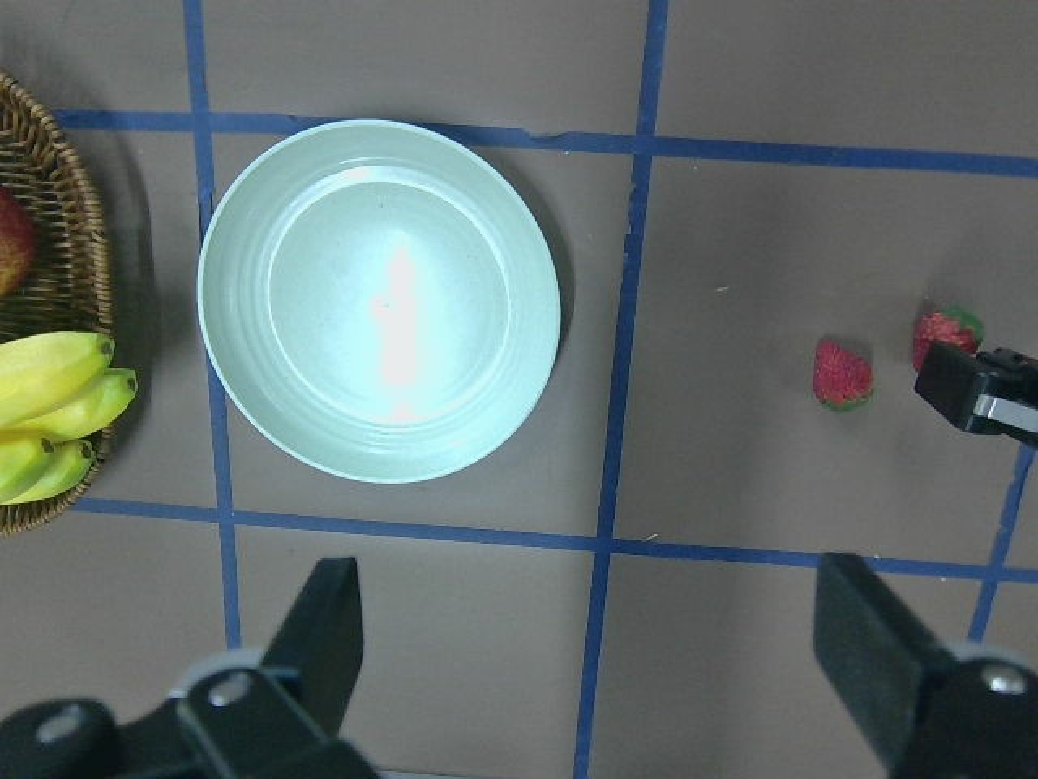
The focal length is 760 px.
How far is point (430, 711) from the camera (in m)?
0.515
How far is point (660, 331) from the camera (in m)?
0.429
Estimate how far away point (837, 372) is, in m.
0.407
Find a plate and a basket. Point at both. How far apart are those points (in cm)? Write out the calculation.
Plate: at (380, 284), depth ≈ 42.2 cm
Basket: at (67, 291), depth ≈ 43.0 cm
Gap in the image plane ≈ 18.0 cm
Depth gap = 43.0 - 42.2 = 0.8 cm
Total distance = √(gap in the image plane² + depth gap²) = √(18.0² + 0.8²) = 18.0 cm
